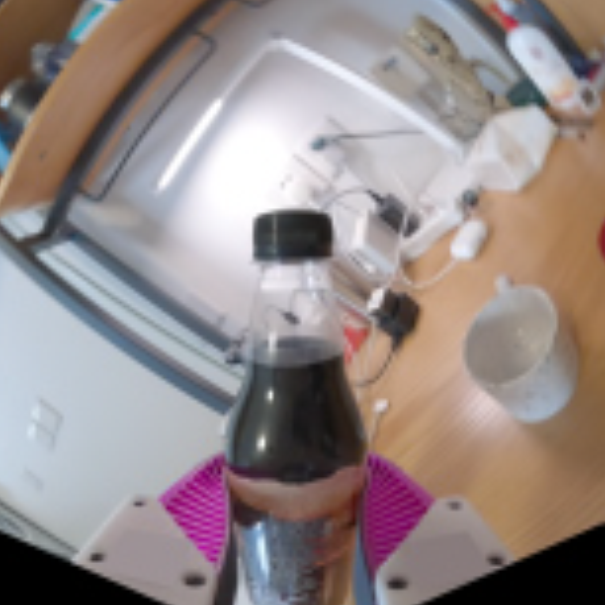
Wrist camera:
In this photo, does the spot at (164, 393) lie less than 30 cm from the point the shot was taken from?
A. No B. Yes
A. No
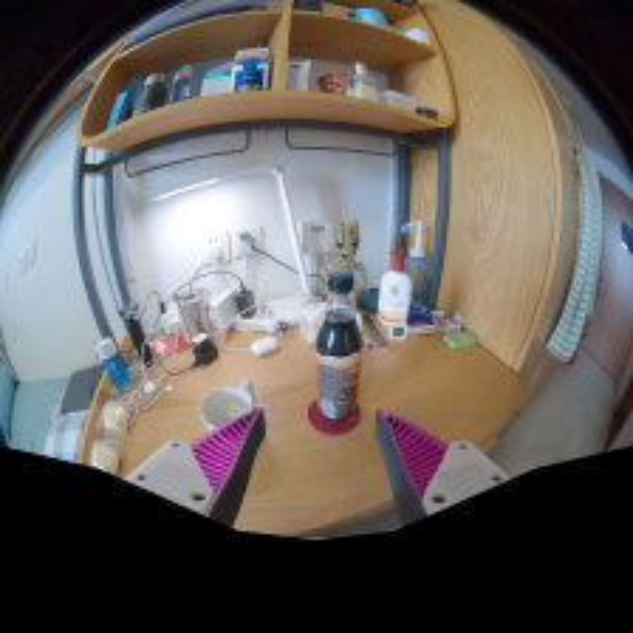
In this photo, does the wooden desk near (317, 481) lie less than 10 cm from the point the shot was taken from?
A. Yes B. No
B. No
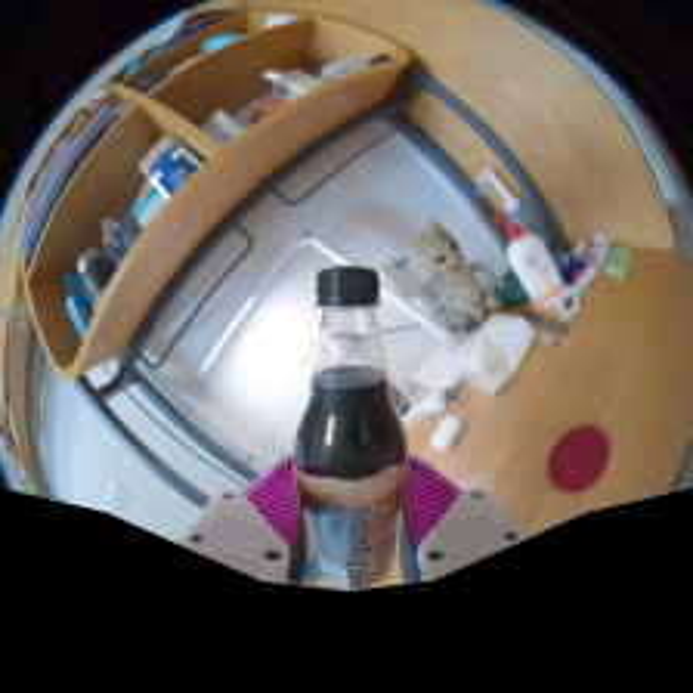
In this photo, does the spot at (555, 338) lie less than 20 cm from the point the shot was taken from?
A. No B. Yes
A. No
